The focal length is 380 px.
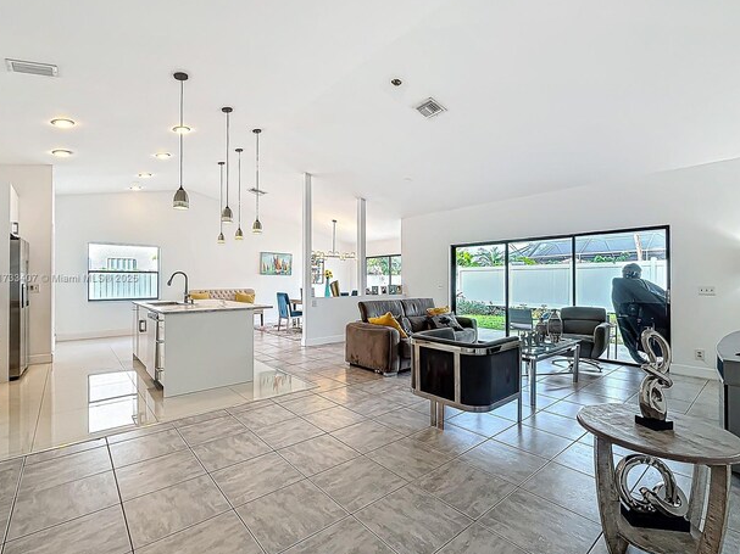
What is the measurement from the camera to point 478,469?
254cm

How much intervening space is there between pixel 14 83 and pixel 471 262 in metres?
7.07

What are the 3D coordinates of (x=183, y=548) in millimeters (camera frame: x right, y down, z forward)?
(-893, 1302, 1794)

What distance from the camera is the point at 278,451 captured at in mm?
2811

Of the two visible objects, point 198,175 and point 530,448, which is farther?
point 198,175

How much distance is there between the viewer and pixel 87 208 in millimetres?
8272

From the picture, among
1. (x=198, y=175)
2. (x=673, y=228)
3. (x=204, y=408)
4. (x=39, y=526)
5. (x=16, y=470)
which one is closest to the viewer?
(x=39, y=526)

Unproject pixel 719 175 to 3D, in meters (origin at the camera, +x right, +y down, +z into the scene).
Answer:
(4.44, -1.28, 4.76)

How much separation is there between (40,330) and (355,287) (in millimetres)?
8808

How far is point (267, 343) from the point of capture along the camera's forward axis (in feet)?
25.1

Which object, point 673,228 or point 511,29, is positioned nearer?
point 511,29

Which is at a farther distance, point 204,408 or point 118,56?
point 204,408

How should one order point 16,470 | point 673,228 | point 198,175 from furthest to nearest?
point 198,175, point 673,228, point 16,470

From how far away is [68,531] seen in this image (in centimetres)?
193

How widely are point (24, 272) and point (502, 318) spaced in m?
7.68

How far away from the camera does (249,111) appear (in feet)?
14.7

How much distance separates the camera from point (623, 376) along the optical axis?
4981 millimetres

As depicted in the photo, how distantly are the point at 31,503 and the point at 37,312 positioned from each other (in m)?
4.66

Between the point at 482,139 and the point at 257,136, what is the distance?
3200 mm

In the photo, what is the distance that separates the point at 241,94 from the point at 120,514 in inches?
147

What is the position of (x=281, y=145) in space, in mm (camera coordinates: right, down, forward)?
(-1416, -2093, 5990)

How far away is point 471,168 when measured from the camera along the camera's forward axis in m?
5.91

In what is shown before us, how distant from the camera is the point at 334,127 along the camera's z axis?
5.25 metres
